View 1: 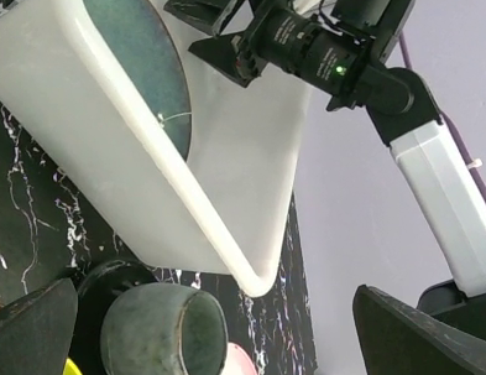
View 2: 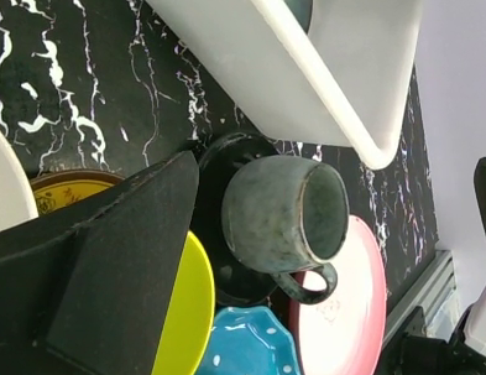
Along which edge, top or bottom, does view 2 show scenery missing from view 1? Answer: bottom
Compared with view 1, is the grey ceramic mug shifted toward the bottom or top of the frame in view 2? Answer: top
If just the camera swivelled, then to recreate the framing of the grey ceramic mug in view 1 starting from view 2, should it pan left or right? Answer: right
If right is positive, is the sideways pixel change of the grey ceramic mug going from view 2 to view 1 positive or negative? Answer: negative
